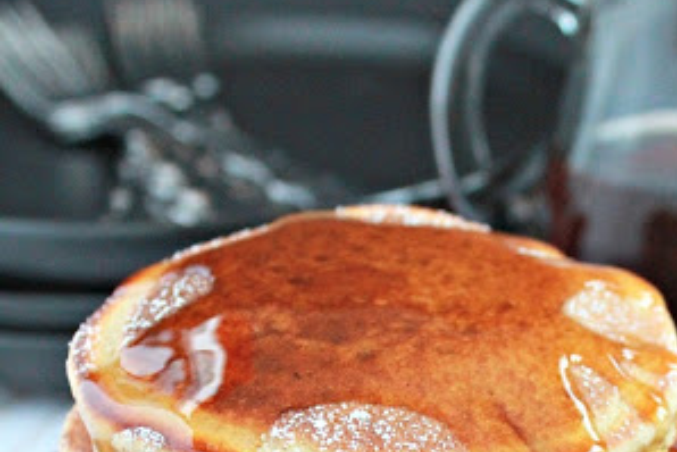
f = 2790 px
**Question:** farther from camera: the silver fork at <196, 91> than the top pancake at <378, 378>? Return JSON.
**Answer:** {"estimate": true}

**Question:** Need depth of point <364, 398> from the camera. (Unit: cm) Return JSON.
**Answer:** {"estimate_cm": 39.4}

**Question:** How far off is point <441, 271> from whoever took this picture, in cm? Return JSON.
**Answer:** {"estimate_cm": 42.2}

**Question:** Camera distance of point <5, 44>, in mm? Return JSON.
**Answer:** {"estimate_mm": 676}

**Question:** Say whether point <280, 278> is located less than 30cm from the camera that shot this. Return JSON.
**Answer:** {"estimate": false}

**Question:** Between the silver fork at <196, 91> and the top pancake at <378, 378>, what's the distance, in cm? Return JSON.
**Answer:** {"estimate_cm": 31.0}

